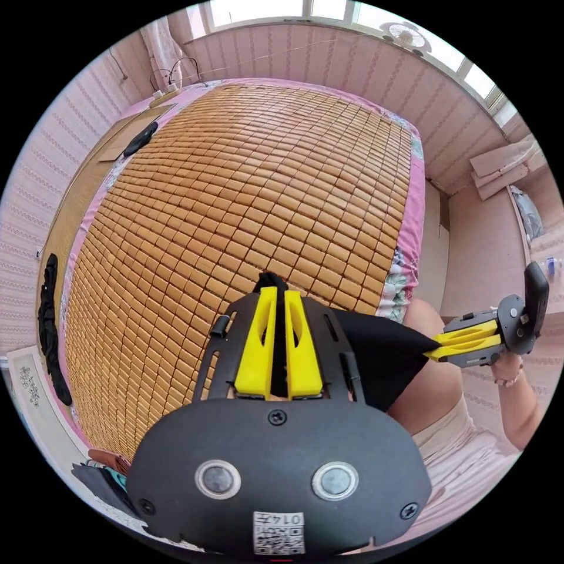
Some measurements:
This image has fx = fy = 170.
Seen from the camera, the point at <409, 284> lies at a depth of 27.0 cm.
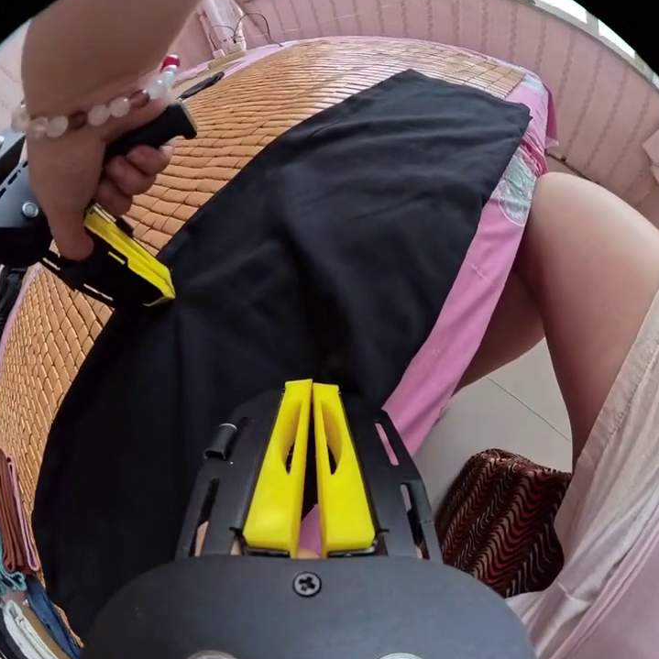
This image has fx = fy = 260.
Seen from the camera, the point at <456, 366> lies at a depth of 19.8 cm.
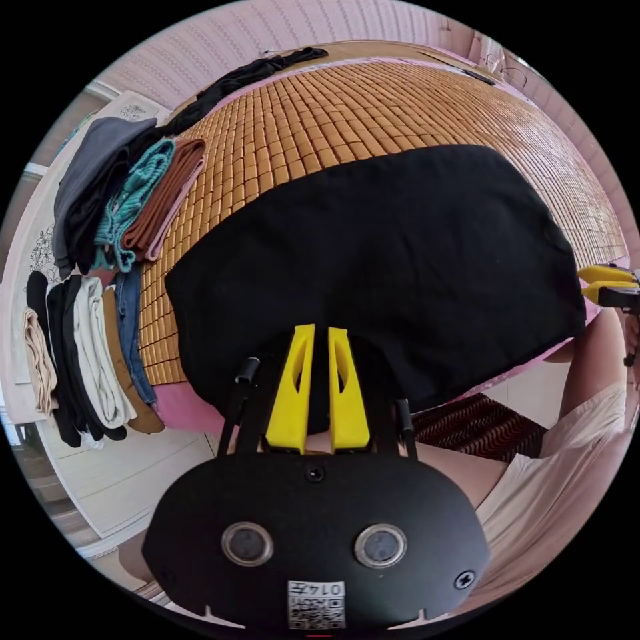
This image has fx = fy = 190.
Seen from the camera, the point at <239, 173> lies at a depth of 25.9 cm.
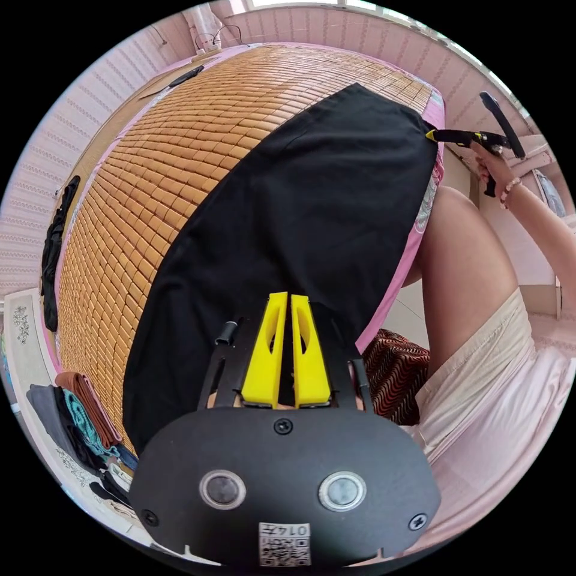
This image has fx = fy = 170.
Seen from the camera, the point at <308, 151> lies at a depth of 19.7 cm.
